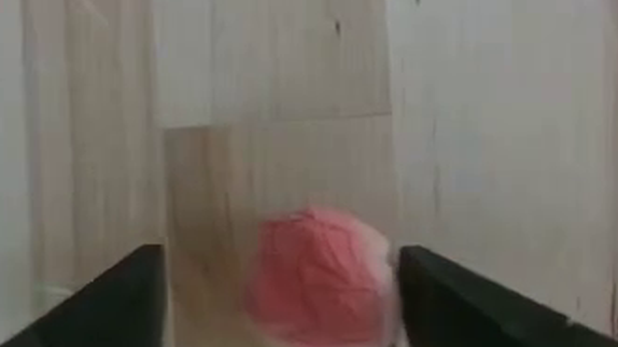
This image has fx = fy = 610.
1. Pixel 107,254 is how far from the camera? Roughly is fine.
109 mm.
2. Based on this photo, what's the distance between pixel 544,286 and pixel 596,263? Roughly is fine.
10 mm.
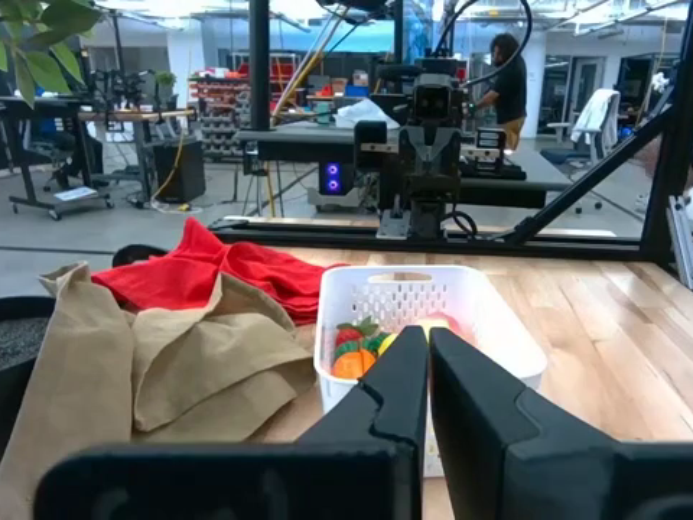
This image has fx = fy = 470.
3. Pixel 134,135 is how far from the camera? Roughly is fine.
3625 mm.
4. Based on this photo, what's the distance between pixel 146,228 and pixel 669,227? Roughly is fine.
3078 mm.
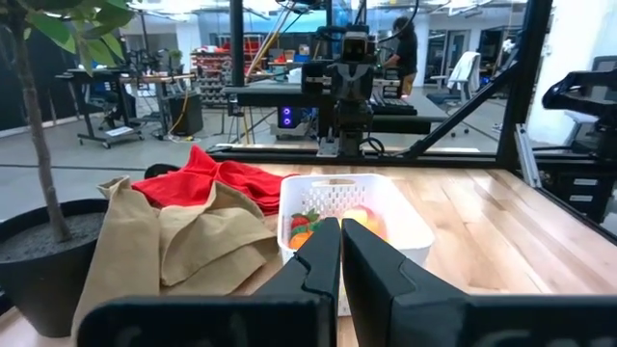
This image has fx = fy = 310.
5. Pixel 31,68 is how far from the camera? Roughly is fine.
253 mm.
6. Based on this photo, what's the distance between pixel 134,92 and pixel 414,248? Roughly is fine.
4178 mm.
